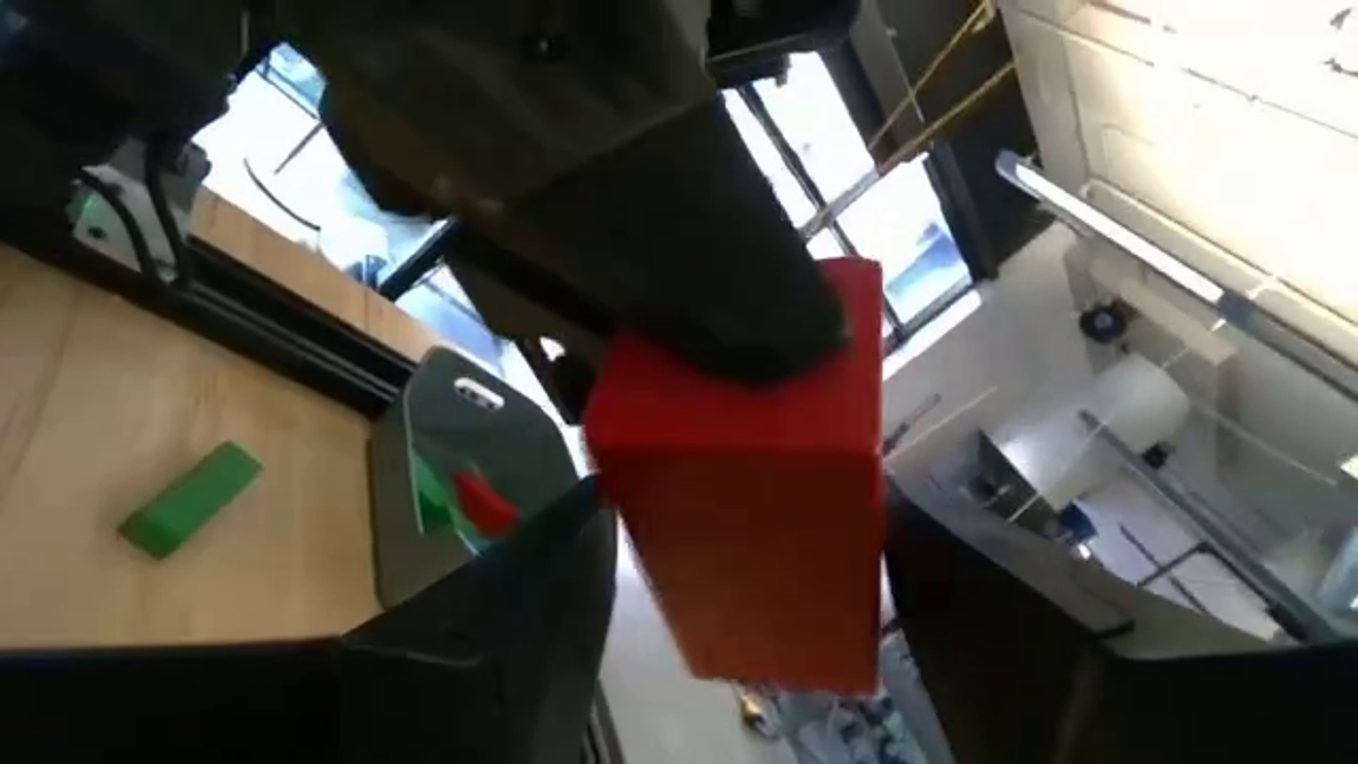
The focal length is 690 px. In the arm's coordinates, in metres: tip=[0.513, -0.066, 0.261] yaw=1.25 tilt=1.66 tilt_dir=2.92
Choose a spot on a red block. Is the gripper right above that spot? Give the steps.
Red block: pixel (767, 478)
Spot straight below the gripper: (669, 572)
Offset right in the image ≈ -0.010 m (as if seen from straight overhead; perspective puts the point's pixel right of the landing spot)
Offset up in the image ≈ -0.023 m (as if seen from straight overhead; perspective puts the point's pixel above the landing spot)
Image right, in the arm's axes = (cos(yaw), sin(yaw)) = (cos(1.25), sin(1.25)) = (0.315, 0.949)
Image up, in the arm's axes = (-sin(yaw), cos(yaw)) = (-0.949, 0.315)
Move = offset right * image right + offset up * image up = -0.010 * (0.315, 0.949) + (-0.023) * (-0.949, 0.315) = (0.019, -0.017) m
New position = tip + move = (0.513, -0.066) + (0.019, -0.017) = (0.532, -0.083) m
Distance to move = sqrt(0.019^2 + (-0.017)^2) = 0.025 m
Lined up (within 0.02 m)? 0.025 >= 0.02, so no
